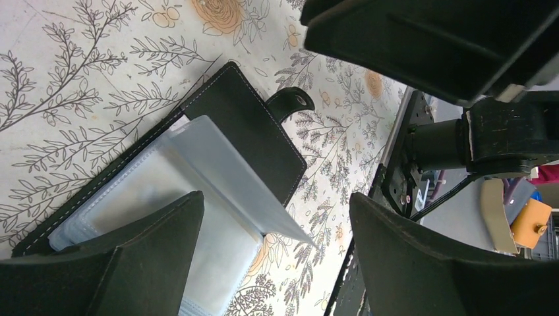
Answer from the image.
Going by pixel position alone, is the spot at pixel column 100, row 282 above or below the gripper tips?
below
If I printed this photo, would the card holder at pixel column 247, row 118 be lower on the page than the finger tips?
no
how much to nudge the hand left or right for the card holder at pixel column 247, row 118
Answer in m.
0.022m left
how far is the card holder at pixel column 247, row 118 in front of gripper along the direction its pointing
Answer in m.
0.072m
